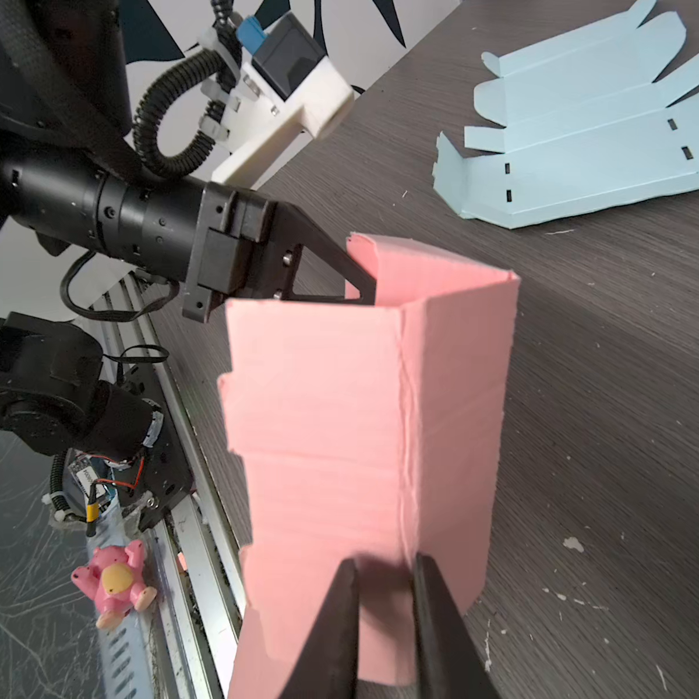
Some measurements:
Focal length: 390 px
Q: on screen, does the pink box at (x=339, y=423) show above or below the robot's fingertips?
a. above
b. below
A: a.
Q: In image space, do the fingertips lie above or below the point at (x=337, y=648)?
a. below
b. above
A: b.
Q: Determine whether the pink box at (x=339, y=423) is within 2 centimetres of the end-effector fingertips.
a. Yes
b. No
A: b.
